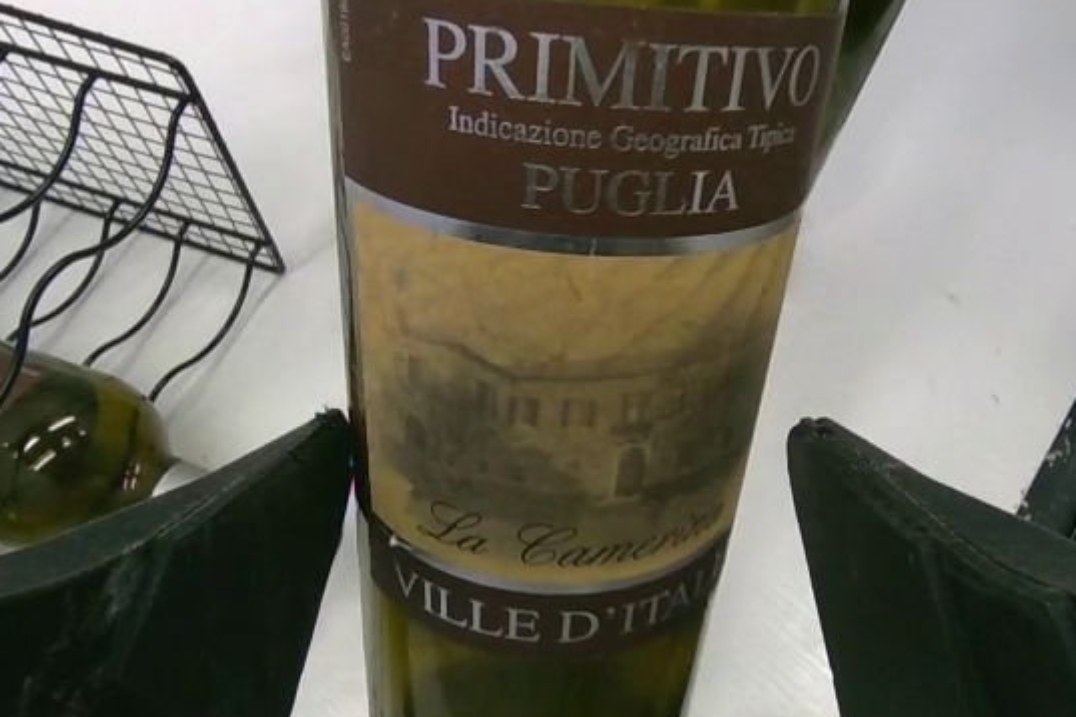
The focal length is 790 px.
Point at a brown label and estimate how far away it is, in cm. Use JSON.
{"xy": [531, 115], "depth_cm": 8.7}
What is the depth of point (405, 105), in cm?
9.0
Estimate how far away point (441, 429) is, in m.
0.108
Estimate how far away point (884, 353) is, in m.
0.438
